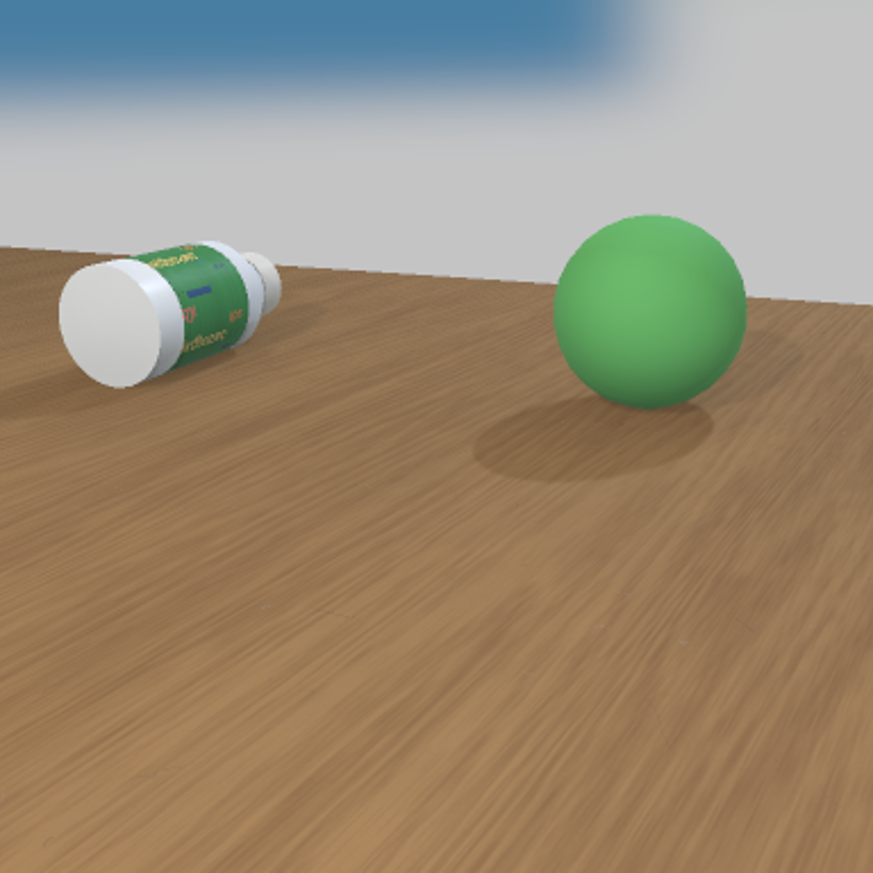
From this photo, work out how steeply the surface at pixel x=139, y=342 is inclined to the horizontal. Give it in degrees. Approx. 90 degrees
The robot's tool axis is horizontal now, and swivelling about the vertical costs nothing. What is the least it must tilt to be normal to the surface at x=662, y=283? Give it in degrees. Approx. 27 degrees
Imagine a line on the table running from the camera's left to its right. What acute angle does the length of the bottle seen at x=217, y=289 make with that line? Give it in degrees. Approx. 66 degrees
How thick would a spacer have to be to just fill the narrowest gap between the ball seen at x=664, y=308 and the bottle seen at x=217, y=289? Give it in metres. Approx. 0.147 m
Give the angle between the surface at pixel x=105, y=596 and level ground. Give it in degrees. Approx. 0 degrees
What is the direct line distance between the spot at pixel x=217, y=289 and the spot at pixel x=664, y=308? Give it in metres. Approx. 0.197 m
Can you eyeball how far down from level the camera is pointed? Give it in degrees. Approx. 17 degrees
